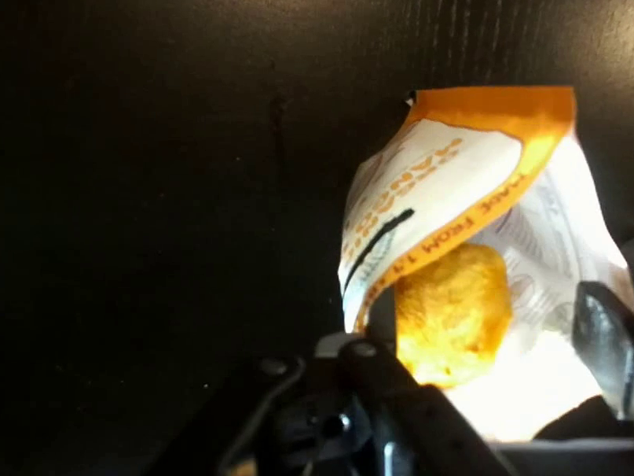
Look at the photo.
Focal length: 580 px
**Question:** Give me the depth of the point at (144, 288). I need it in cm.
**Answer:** around 34 centimetres

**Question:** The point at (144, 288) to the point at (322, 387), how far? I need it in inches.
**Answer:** around 9 inches

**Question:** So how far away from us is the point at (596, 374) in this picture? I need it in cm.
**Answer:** around 15 centimetres

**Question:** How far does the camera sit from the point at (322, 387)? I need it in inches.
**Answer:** around 5 inches

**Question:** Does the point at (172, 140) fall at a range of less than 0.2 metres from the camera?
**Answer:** no

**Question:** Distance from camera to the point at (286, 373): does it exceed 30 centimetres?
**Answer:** no

